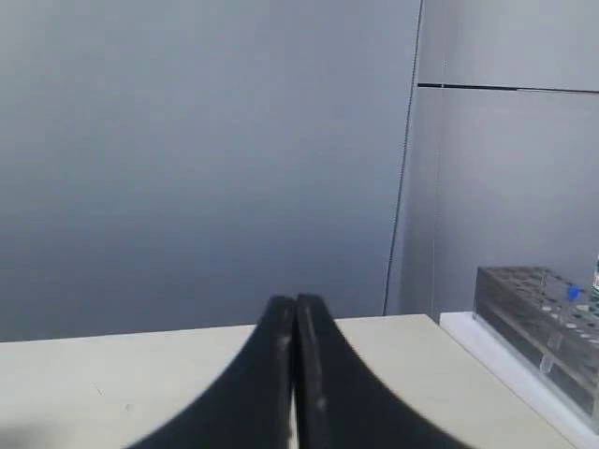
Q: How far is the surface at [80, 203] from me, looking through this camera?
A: 794 mm
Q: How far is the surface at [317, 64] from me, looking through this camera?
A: 824 mm
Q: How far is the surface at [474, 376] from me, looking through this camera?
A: 575 mm
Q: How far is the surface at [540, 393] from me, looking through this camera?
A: 538 mm
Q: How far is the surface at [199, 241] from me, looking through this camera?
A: 863 mm
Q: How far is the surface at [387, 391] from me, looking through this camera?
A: 75 mm
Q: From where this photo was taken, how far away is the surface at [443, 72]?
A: 933 mm
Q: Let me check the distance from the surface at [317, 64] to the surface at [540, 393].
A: 601 mm
